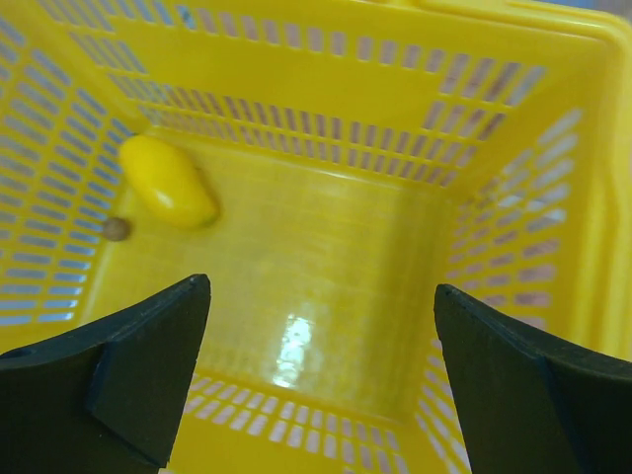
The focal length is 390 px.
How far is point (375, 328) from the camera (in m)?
0.405
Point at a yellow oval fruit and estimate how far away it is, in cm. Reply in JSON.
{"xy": [168, 183], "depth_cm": 39.7}
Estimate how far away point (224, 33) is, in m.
0.271
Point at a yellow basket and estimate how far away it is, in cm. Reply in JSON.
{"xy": [395, 59], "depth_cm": 25.4}
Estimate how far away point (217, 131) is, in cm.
42.7
